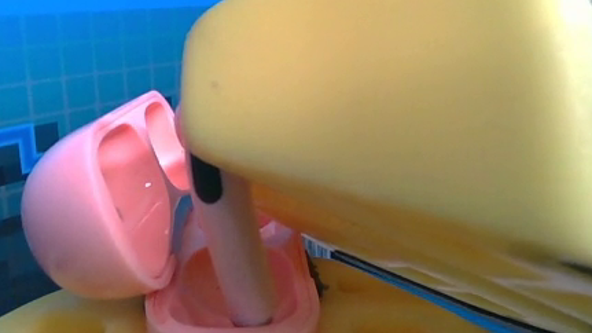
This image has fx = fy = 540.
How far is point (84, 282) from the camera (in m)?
0.06
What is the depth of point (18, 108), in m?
0.52
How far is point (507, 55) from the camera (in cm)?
3.6
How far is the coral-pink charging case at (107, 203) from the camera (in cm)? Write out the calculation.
True size ≈ 2.1 cm
Endpoints: (86, 125), (133, 295)
Size in pixels = √((133 - 86)² + (295 - 125)²) = 176 px
Distance from the camera = focal length · true size / size in pixels = 540 · 2.1 / 176 = 6.4 cm
